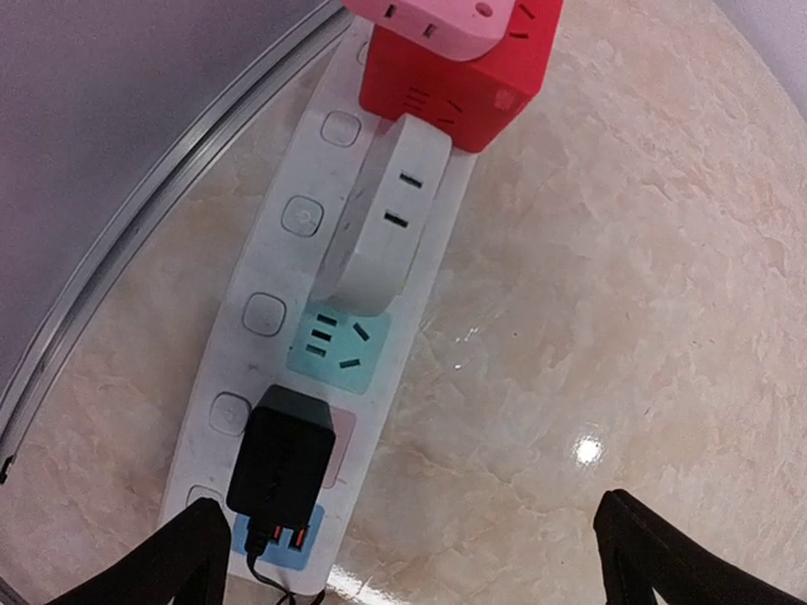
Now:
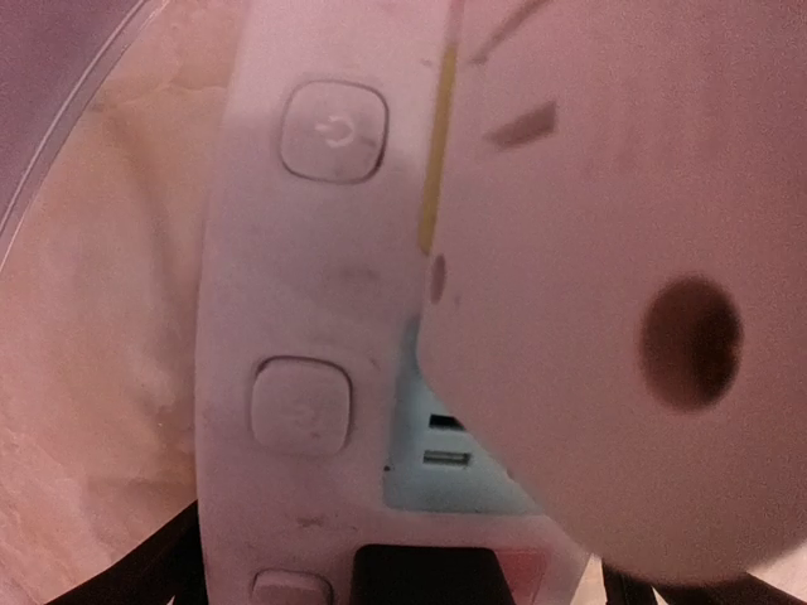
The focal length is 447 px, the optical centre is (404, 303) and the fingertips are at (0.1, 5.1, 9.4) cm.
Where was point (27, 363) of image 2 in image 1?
[133, 332]
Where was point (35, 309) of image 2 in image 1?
[147, 302]
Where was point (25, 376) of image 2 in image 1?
[130, 340]
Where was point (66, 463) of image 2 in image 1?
[148, 393]
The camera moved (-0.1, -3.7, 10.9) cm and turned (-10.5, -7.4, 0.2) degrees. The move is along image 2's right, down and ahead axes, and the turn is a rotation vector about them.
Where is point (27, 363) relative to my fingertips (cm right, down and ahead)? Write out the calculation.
In image 1: (133, 332)
Lens distortion: too large to triangulate
Estimated depth ≈ 9.0 cm
Right of the camera ≈ -10.3 cm
Down from the camera ≈ 1.6 cm
Offset = (right, down, depth) - fingertips = (-10.3, 1.6, 9.0) - (0.1, 5.1, 9.4) = (-10.4, -3.5, -0.4) cm
Between the fingers? no
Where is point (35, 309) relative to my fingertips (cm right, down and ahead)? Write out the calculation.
In image 1: (147, 302)
Lens distortion: too large to triangulate
Estimated depth ≈ 8.8 cm
Right of the camera ≈ -9.5 cm
Down from the camera ≈ 0.2 cm
Offset = (right, down, depth) - fingertips = (-9.5, 0.2, 8.8) - (0.1, 5.1, 9.4) = (-9.6, -4.9, -0.6) cm
Between the fingers? no
